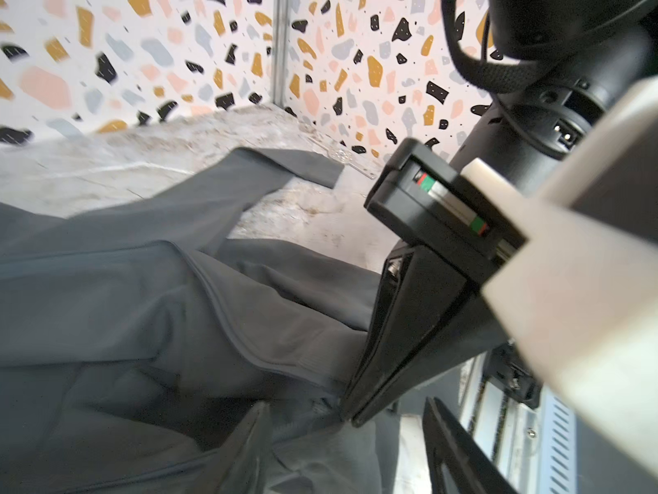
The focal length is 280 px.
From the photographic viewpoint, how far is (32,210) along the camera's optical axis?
0.38 m

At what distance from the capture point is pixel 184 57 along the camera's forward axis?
62.3 centimetres

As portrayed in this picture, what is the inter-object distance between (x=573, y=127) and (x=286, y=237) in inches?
14.66

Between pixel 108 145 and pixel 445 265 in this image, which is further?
pixel 108 145

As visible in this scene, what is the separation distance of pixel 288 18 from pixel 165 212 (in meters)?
0.64

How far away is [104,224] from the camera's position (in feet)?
1.01

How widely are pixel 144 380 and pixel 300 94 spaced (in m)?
0.77

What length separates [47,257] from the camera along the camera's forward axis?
0.25 m

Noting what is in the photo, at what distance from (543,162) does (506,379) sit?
1.041 feet

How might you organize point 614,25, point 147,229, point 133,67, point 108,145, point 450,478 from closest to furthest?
point 450,478 < point 614,25 < point 147,229 < point 108,145 < point 133,67

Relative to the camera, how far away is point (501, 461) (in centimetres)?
26.9

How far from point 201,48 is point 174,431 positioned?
2.294 feet

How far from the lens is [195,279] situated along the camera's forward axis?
0.922 ft

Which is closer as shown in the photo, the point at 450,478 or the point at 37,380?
the point at 450,478

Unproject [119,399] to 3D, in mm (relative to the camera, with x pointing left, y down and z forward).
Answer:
(181, 125, 246)

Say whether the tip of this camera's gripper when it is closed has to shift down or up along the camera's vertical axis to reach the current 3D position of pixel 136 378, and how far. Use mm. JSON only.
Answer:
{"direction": "down", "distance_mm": 58}

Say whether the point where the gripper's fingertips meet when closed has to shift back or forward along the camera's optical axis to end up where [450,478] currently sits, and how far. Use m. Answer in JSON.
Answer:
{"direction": "back", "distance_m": 0.022}

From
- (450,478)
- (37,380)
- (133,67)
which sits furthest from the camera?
(133,67)

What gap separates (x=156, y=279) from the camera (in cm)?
27.7

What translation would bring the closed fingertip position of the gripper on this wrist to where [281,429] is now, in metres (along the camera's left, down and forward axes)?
(0.029, 0.031, 0.045)

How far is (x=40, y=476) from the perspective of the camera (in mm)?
205

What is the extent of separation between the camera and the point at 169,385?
0.26 meters

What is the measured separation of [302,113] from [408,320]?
0.84m

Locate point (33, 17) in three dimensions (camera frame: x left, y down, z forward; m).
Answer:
(0.423, -0.310, 0.445)

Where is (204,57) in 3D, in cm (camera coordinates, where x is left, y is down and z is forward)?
(27.5, -39.3, 65.5)

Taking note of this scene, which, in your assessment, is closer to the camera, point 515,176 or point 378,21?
point 515,176

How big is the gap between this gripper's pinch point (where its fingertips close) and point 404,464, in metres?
0.23
